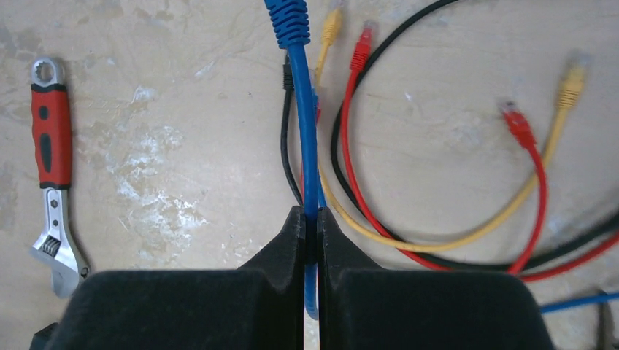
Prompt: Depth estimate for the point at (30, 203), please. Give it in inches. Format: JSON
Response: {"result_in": 13.8}

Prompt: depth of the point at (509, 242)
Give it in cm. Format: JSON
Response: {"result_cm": 28.1}

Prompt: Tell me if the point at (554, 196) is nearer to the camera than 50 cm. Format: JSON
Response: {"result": true}

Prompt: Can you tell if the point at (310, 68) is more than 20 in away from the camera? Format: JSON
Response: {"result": false}

